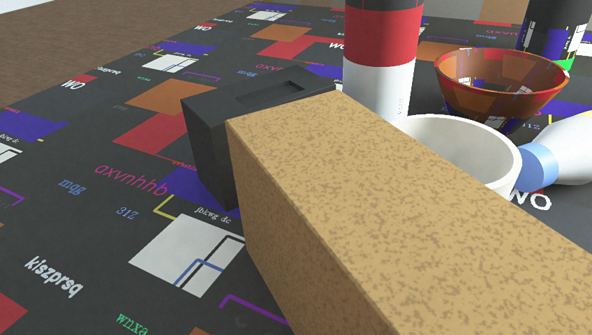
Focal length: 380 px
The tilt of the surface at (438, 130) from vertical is 3 deg.
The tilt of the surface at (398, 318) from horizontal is 0 deg.
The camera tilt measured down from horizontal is 36 deg.
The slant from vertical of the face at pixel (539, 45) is 0 deg.
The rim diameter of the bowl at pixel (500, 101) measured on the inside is 9.5 centimeters.
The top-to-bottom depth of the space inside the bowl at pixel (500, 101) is 4.6 centimeters.
